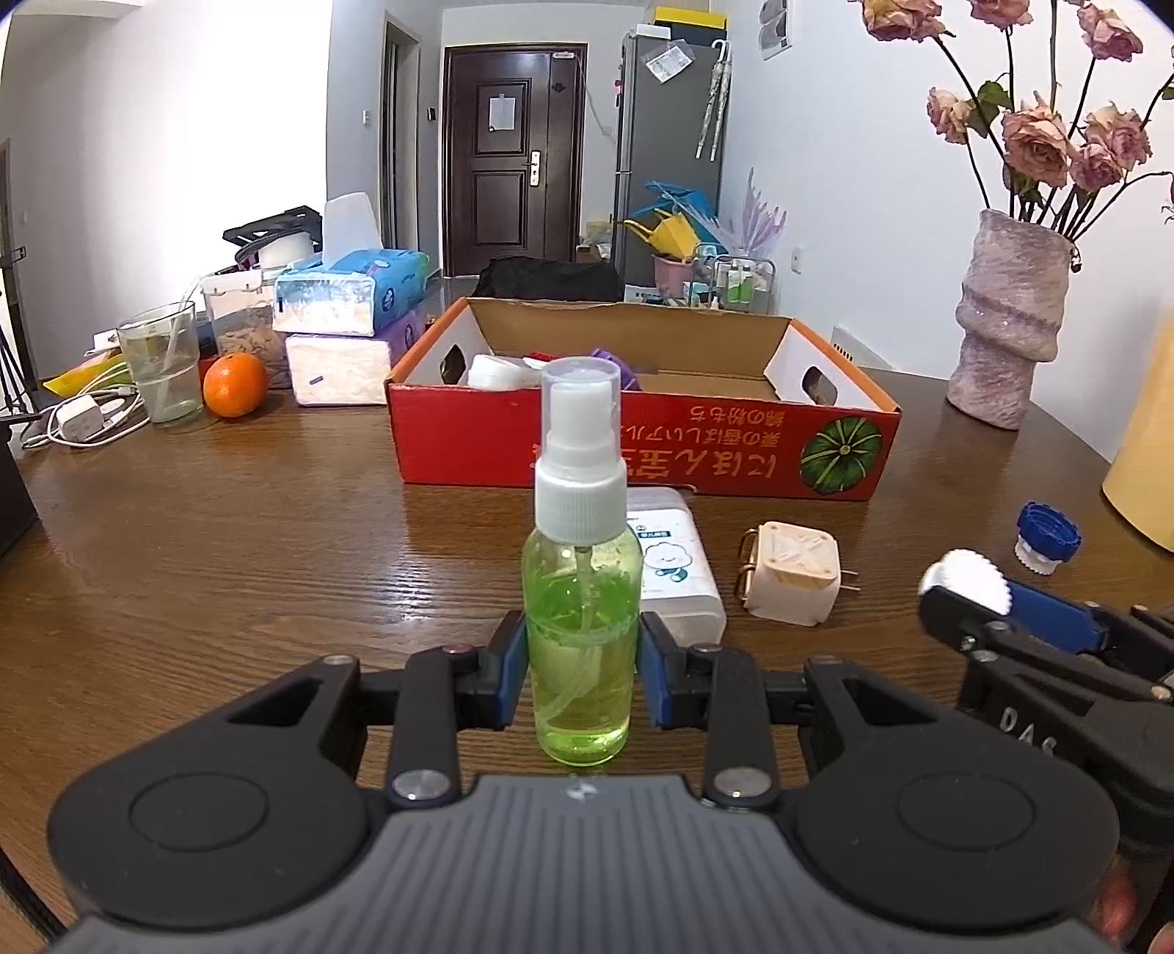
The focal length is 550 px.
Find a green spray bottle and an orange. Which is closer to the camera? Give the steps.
Green spray bottle: at (580, 555), depth ≈ 12.2 cm
Orange: at (234, 382), depth ≈ 40.0 cm
Compare the depths: 12.2 < 40.0
Answer: green spray bottle
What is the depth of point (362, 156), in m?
2.484
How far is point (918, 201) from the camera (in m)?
0.948
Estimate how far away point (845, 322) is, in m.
1.370
